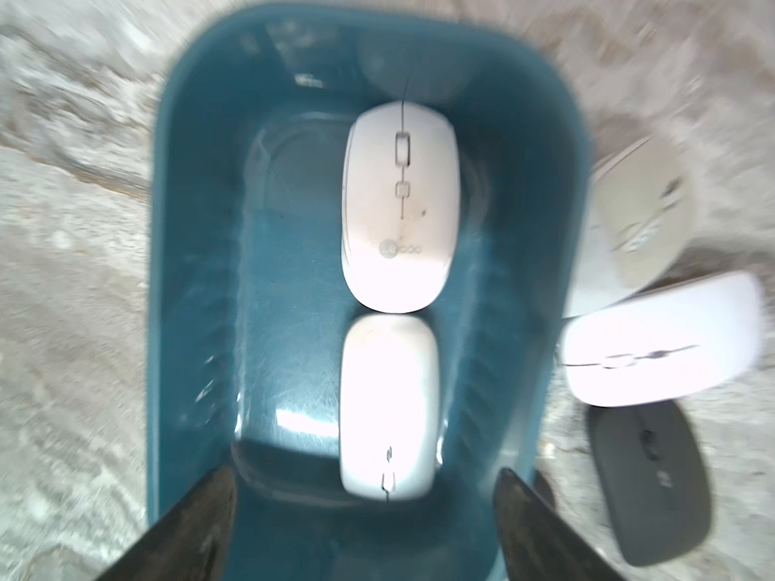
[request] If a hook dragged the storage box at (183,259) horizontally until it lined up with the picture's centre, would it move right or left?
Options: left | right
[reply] right
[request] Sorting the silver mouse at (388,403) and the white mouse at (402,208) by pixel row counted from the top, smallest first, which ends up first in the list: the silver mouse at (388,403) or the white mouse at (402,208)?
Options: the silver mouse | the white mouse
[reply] the white mouse
